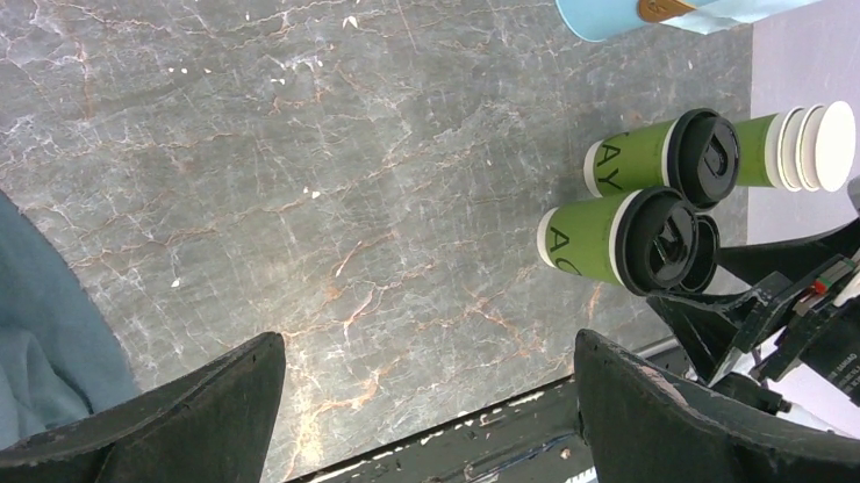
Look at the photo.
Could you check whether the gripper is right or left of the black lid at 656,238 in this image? left
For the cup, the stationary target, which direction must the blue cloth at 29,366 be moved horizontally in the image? right
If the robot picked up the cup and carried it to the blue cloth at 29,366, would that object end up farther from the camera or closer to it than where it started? closer
